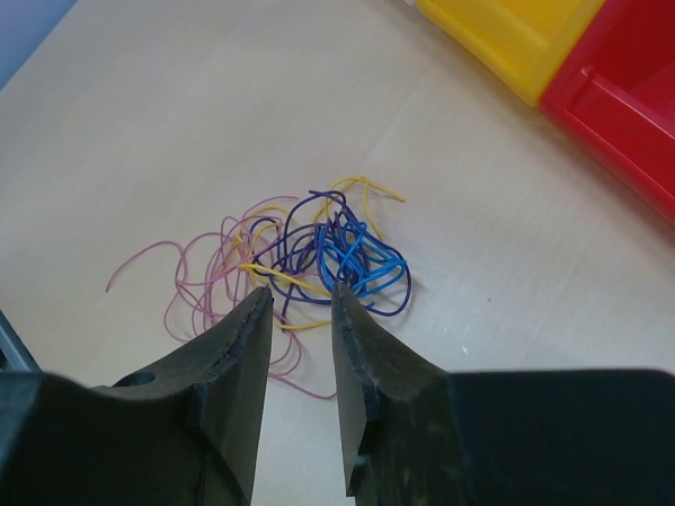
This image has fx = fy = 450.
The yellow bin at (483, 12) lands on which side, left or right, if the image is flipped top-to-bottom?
right

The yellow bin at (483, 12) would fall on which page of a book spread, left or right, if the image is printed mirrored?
left

